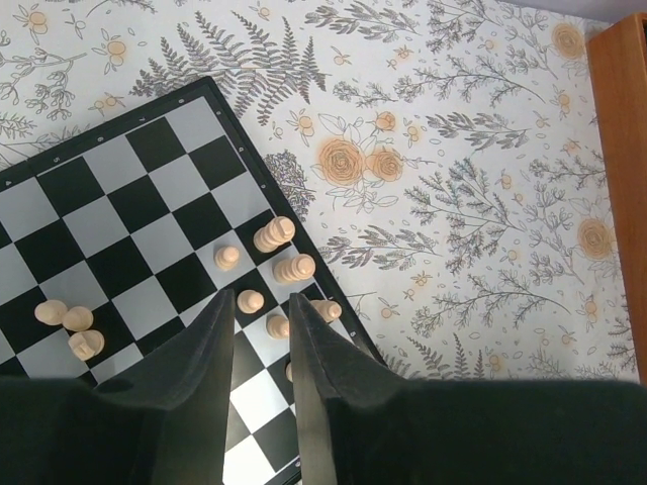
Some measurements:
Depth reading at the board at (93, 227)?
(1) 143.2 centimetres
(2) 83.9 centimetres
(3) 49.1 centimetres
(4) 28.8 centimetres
4
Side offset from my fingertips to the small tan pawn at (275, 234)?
0.5 centimetres right
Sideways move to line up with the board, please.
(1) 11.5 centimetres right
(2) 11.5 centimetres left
2
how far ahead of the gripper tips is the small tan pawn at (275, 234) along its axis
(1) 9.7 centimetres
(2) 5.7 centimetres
1
